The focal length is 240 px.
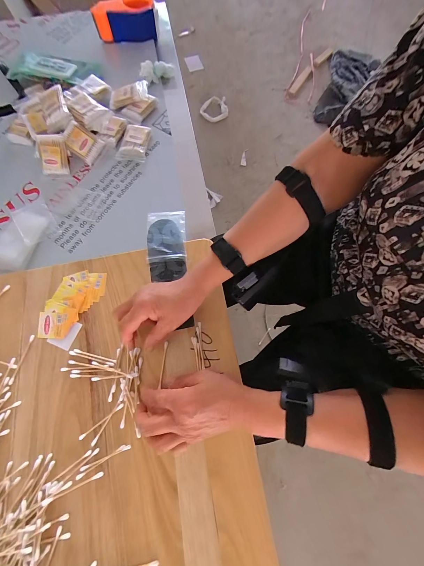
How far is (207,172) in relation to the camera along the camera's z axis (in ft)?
3.509

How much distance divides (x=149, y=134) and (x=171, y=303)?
431 millimetres

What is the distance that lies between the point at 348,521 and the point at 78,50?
1.590m

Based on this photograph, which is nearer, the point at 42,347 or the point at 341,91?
the point at 42,347

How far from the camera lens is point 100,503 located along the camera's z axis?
0.304m

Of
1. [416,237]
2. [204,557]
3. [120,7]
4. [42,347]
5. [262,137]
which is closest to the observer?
[416,237]

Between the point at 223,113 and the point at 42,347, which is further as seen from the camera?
the point at 223,113

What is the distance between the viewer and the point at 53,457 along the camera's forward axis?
318 mm

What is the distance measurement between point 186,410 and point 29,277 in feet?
1.111

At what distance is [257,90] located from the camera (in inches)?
48.39

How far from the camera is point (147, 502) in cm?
30.2

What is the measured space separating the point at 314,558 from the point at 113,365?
86.9 cm

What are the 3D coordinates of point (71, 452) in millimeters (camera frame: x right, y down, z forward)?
(-188, 226, 319)

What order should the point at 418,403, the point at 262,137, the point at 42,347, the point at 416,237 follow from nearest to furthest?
the point at 416,237 < the point at 418,403 < the point at 42,347 < the point at 262,137

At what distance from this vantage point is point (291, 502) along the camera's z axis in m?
0.720

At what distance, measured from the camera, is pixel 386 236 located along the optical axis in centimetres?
20.7

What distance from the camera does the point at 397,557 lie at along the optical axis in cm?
67.8

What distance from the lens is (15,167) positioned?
0.533 metres

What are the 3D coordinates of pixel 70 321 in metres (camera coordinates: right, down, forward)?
(-0.220, 0.059, 0.370)

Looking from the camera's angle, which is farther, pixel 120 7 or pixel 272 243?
pixel 120 7

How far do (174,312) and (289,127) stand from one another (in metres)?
1.196

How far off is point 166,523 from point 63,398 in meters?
0.211

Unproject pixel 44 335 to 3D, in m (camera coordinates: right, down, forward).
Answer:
(-0.259, 0.080, 0.367)
